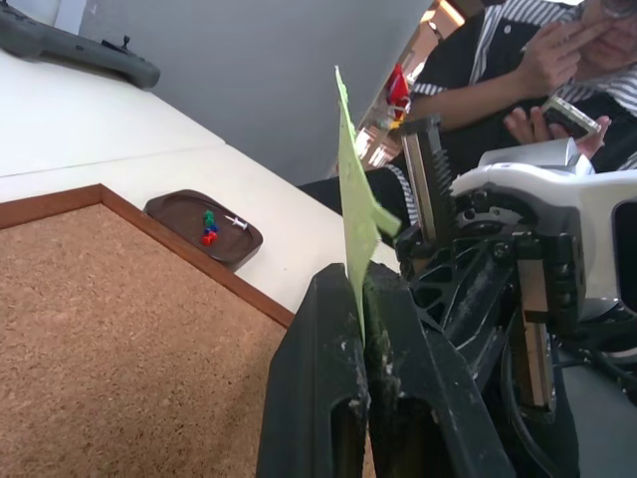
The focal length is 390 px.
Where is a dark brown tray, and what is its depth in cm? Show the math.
Pixel: (180, 209)
Endpoints: (164, 195), (253, 255)
Size in pixels = sqrt((253 - 164)**2 + (255 - 195)**2) = 107 px
Real size ~ 9.1 cm
Depth = focal length * real size / size in pixels = 390 * 9.1 / 107 = 33.2 cm
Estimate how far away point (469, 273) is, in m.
0.121
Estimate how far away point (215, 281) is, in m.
0.274
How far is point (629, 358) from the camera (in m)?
0.201
